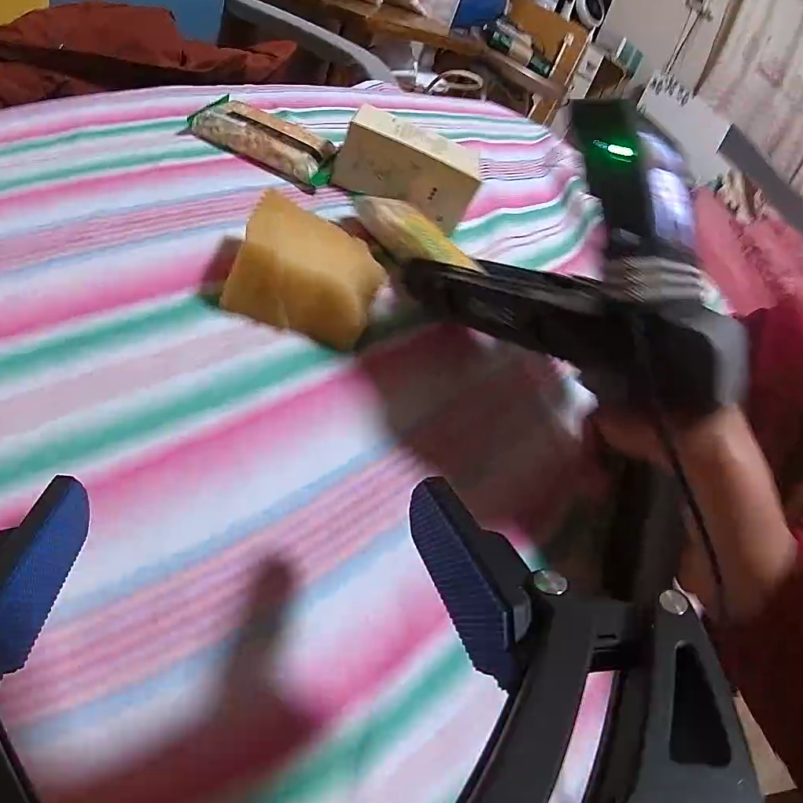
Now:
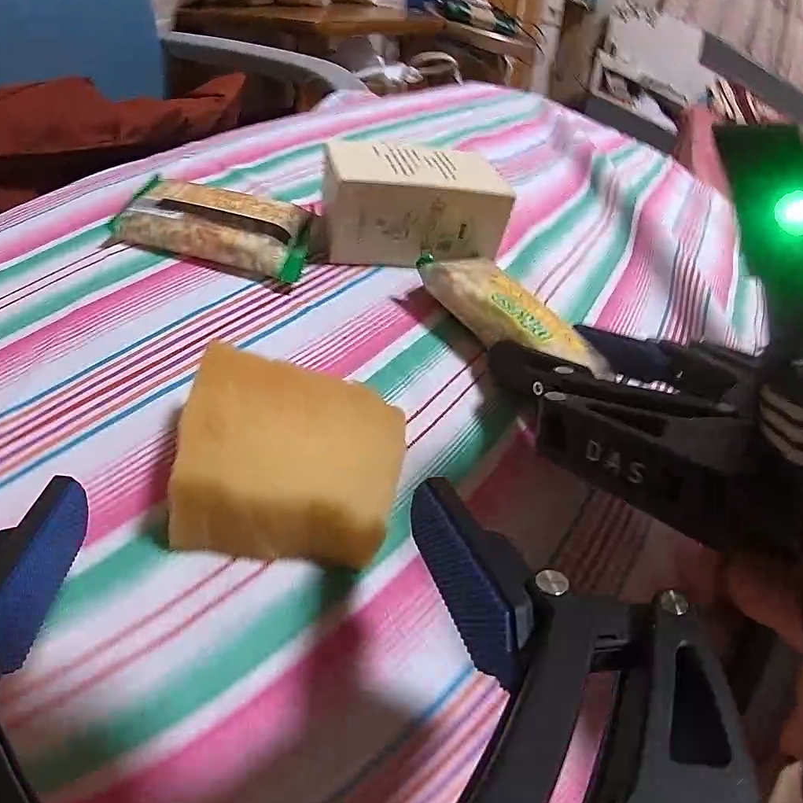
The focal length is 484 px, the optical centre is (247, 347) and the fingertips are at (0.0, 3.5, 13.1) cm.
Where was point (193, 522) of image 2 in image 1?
[243, 284]
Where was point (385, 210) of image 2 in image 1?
[377, 155]
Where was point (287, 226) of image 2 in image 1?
[321, 151]
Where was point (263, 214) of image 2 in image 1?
[305, 139]
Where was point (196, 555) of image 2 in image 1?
[233, 317]
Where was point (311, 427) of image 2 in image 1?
[328, 247]
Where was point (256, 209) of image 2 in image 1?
[300, 135]
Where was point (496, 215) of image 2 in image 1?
[462, 190]
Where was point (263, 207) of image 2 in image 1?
[306, 135]
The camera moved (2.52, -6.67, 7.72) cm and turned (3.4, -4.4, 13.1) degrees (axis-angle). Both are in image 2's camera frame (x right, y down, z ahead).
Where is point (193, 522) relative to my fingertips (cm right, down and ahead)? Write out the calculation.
Match in image 1: (243, 284)
Lens distortion: small
With the camera's turn undone = (243, 284) rotated by (-3.4, 4.4, -13.1) degrees = (269, 311)
Shift in y = 311 - 522 = -211 px
Pixels from centre = 311 - 347 = -36 px
Depth = (focal length × move down - pixels from centre × move ahead) / shift = (484 × (-6.67) - (-36) × 7.72) / (-211) = (-3228.28 - (-277.92)) / (-211) = -2950.36 / (-211) = 14.0 cm
Right of the camera ≈ -1.7 cm
Down from the camera ≈ 5.3 cm
From the fingertips = (right, down, depth) - fingertips = (-1.7, 5.3, 14.0) - (0.0, 3.5, 13.1) = (-1.7, 1.8, 0.9) cm
If I closed now, would that point be between the fingertips? no
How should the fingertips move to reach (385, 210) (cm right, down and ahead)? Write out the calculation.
Match in image 1: (377, 155)
Lens distortion: too large to triangulate
Depth ≈ 22.6 cm
Right of the camera ≈ 6.8 cm
Down from the camera ≈ -6.8 cm
From the fingertips = (right, down, depth) - fingertips = (6.8, -6.8, 22.6) - (0.0, 3.5, 13.1) = (6.8, -10.3, 9.5) cm
If I closed now, would that point be between the fingertips? no
